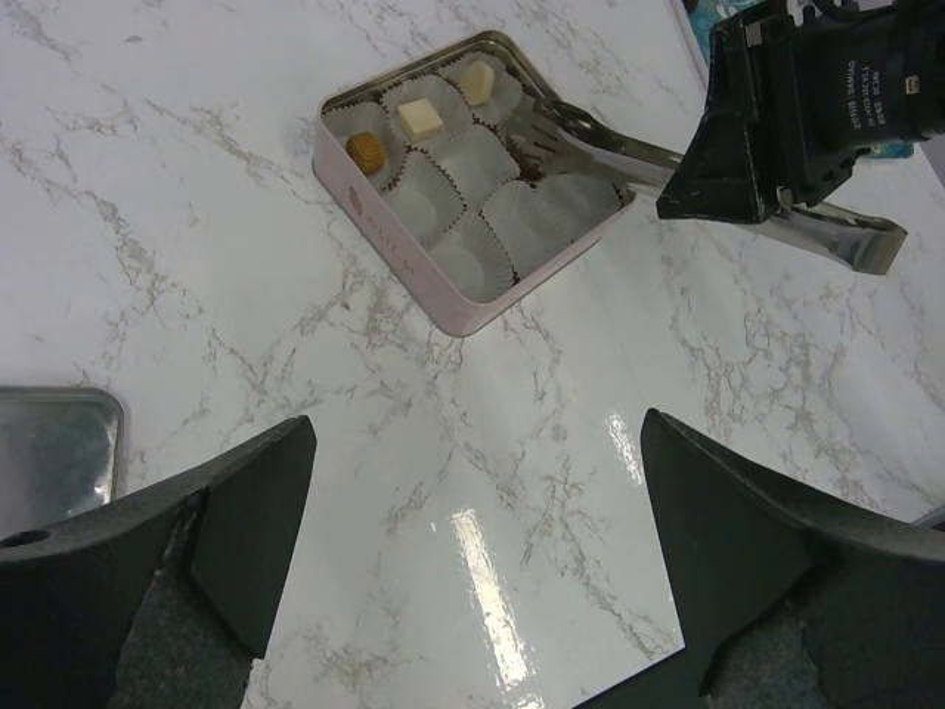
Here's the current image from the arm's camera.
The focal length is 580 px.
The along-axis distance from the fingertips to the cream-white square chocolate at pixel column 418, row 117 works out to 342 mm.
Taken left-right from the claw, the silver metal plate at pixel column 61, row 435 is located 234 mm to the left.
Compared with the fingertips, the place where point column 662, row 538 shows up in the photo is lower.
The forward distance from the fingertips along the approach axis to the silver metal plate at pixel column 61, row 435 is 91 mm.
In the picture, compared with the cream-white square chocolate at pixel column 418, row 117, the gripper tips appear lower.
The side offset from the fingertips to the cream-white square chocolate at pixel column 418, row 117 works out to 45 mm to the left.
